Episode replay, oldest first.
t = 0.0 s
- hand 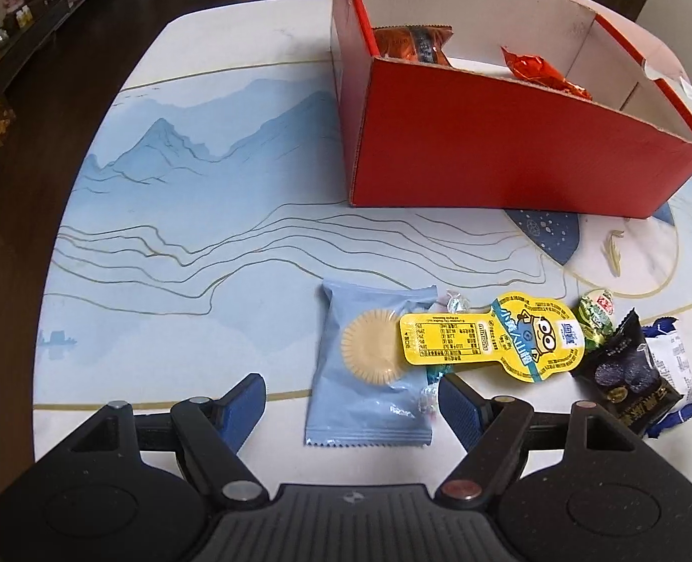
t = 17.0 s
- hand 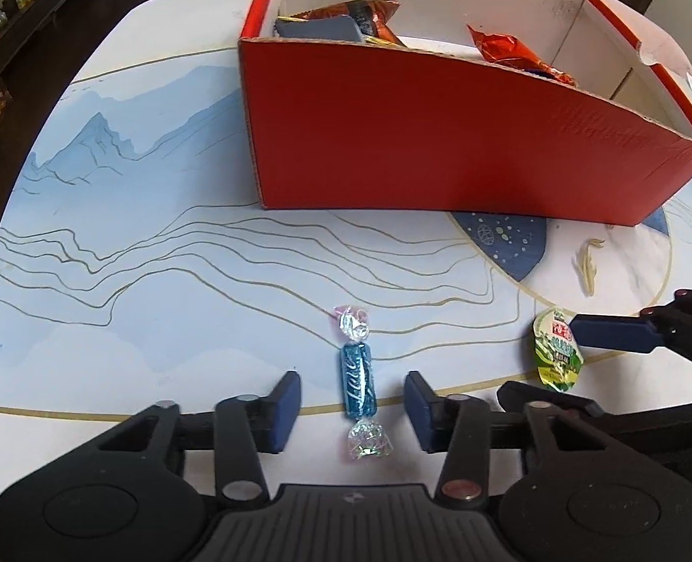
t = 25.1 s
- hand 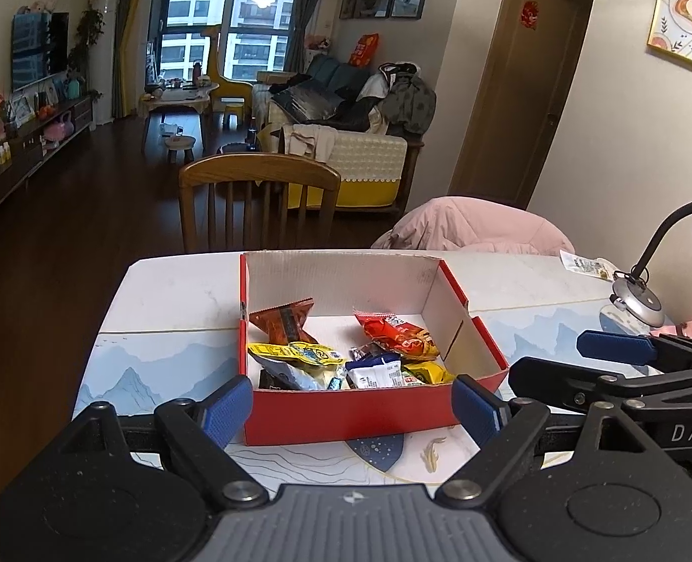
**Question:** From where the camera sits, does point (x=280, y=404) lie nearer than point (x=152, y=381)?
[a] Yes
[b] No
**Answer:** a

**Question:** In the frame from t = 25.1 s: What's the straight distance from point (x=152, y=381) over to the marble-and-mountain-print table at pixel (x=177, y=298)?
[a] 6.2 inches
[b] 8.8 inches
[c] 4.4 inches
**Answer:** a

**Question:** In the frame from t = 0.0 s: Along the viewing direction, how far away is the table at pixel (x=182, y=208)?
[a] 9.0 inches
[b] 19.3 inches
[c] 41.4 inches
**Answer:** a

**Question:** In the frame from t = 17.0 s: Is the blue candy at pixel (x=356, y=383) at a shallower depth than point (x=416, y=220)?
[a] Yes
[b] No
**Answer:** a

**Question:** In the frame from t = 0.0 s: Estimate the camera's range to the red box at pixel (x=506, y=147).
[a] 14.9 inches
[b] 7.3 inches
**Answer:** b

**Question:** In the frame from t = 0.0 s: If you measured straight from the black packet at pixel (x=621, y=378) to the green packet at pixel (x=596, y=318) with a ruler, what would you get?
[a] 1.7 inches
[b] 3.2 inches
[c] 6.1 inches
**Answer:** a

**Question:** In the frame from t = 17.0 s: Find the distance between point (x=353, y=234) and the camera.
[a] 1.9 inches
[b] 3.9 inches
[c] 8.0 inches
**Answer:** c

